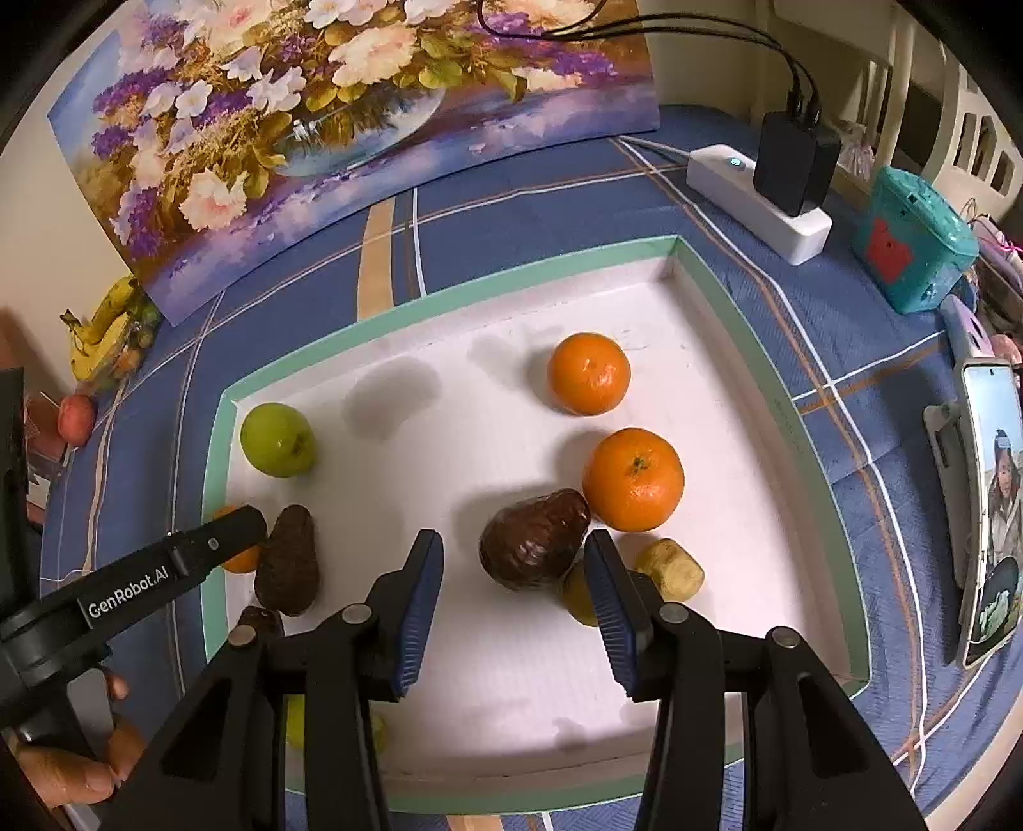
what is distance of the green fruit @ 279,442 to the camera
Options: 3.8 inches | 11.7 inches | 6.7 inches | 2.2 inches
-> 6.7 inches
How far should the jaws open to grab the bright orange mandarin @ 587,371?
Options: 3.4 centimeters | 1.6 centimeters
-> 3.4 centimeters
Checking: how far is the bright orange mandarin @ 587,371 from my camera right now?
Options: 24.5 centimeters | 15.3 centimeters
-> 15.3 centimeters
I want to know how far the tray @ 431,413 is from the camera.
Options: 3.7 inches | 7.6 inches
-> 7.6 inches
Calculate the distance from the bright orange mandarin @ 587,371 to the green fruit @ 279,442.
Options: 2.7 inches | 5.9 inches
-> 5.9 inches
